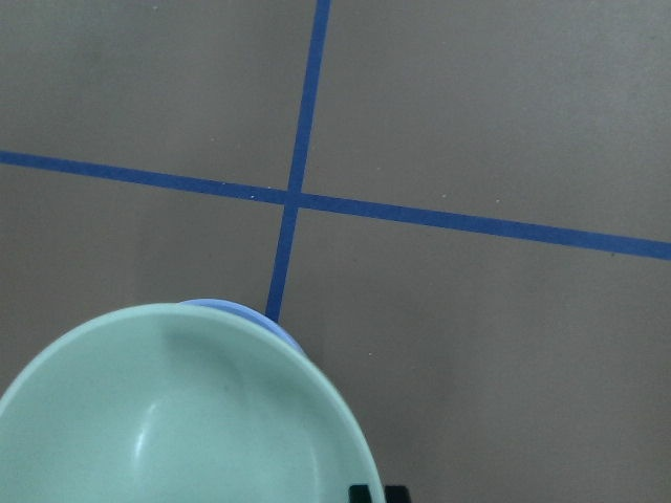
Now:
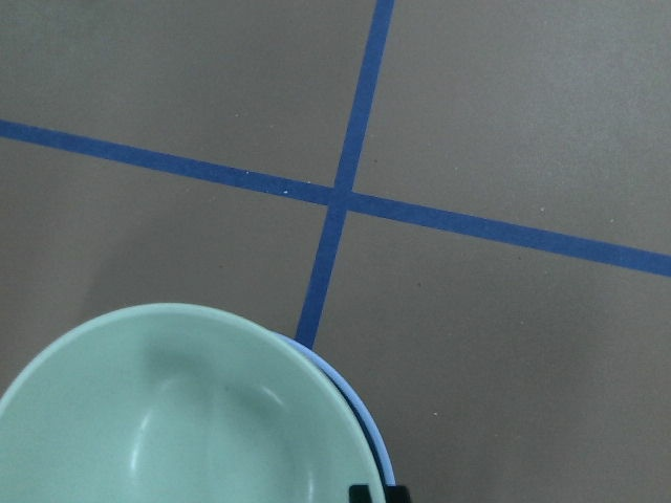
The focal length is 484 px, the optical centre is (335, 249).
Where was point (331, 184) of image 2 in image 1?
[286, 188]
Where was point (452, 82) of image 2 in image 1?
[373, 99]
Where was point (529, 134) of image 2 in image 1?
[434, 137]
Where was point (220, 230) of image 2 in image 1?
[207, 229]
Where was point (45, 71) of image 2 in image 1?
[69, 116]
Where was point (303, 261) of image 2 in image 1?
[269, 248]
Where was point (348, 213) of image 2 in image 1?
[299, 209]
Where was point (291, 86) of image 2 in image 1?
[252, 113]
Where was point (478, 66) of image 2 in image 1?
[393, 84]
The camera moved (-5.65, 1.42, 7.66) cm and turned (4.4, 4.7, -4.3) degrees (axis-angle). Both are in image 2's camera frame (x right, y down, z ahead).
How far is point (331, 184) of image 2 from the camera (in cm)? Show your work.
Same point in image 1: (286, 188)
Lens distortion: small
Without the rotation = (286, 188) rotated by (-4.4, -4.7, 4.3) degrees = (249, 220)
Parallax in x = 249 - 331 = -82 px
Pixels from centre = 249 - 335 = -86 px
Depth = (focal length * move right - pixels from centre * move ahead) / parallax = (484 * (-5.65) - (-86) * 7.66) / (-82) = (-2734.6 - (-658.76)) / (-82) = -2075.84 / (-82) = 25.3 cm
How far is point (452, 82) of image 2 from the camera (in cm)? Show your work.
Same point in image 1: (373, 99)
Lens distortion: small
Without the rotation = (373, 99) rotated by (-4.4, -4.7, 4.3) degrees = (342, 141)
Parallax in x = 342 - 452 = -110 px
Pixels from centre = 342 - 335 = 7 px
Depth = (focal length * move right - pixels from centre * move ahead) / parallax = (484 * (-5.65) - 7 * 7.66) / (-110) = (-2734.6 - 53.62) / (-110) = -2788.22 / (-110) = 25.3 cm
